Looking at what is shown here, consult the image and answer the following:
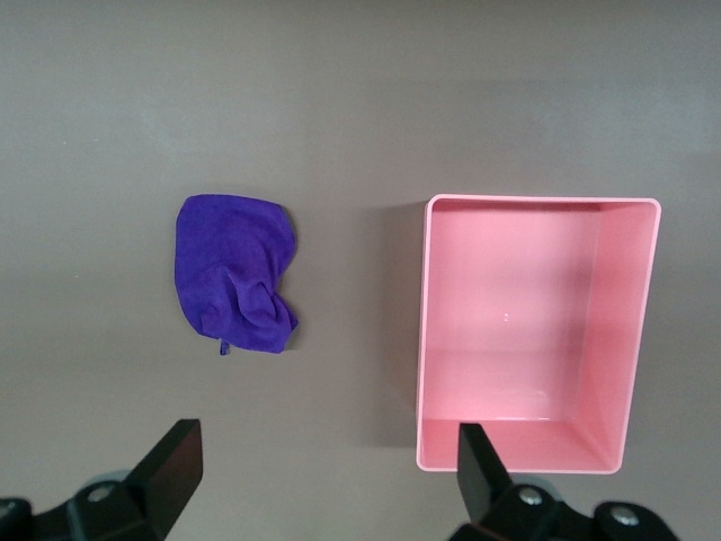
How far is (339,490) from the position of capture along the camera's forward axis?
25.03 inches

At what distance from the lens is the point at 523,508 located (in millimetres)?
99

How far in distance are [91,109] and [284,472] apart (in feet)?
1.794

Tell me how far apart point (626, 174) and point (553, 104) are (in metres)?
0.127

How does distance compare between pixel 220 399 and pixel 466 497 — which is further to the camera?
pixel 220 399

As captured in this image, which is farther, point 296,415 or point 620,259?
point 296,415

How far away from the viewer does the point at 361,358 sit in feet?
1.942

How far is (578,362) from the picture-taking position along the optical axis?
0.585 metres

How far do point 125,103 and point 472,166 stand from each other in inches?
17.00

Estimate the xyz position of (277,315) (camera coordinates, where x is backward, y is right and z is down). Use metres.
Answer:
(-0.553, -0.109, 0.054)

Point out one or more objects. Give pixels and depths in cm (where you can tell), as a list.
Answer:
- purple cloth [237,274]: 53.7 cm
- pink bin [426,338]

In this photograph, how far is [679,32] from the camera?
0.502 metres

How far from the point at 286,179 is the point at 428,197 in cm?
17.9

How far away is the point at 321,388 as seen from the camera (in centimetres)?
60.2

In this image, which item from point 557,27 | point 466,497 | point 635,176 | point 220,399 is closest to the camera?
point 466,497

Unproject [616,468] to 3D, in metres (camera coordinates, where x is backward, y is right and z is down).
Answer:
(-0.505, 0.296, 0.229)

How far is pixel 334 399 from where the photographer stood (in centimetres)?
60.5

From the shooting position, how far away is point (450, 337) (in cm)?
58.1
